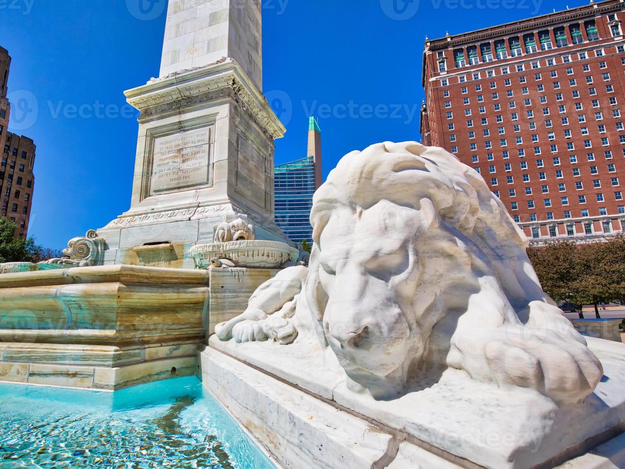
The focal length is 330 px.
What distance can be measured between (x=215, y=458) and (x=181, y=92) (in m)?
7.61

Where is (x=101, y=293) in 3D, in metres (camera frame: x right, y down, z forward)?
(-2.40, 0.66, 3.72)

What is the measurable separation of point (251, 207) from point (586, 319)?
6509 millimetres

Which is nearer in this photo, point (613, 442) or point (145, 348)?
point (613, 442)

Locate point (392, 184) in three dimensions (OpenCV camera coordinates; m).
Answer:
(0.40, -0.25, 1.69)

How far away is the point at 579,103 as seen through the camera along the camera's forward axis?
51.2 metres

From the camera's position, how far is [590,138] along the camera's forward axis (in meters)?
49.1

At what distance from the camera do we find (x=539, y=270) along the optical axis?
984 inches

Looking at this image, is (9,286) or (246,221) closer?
(9,286)

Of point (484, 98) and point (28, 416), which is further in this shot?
point (484, 98)

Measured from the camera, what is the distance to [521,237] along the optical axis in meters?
2.31

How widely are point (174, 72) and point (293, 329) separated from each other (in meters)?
7.32

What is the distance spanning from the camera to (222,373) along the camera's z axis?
2.93m

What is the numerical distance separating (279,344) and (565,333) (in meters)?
2.07

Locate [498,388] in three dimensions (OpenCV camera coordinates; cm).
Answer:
(72, 60, 132)

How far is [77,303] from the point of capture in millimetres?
3823

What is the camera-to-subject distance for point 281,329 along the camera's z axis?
304cm

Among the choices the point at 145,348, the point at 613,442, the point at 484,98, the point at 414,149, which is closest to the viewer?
the point at 613,442

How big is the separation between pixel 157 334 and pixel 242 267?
1.37 metres

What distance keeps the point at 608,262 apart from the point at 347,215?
87.0 ft

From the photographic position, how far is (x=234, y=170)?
23.6 ft

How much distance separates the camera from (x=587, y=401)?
1322 millimetres

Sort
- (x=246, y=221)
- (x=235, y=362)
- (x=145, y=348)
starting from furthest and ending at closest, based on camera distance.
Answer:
1. (x=246, y=221)
2. (x=145, y=348)
3. (x=235, y=362)
